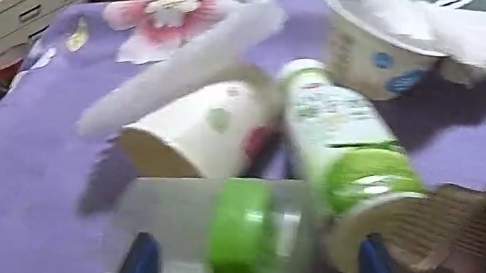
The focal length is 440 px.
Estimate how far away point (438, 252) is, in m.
0.142
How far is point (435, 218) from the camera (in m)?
0.157
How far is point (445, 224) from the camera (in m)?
0.152
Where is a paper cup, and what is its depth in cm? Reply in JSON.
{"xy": [212, 133], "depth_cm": 23.6}
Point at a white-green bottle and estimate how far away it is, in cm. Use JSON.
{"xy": [350, 159], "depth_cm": 19.6}
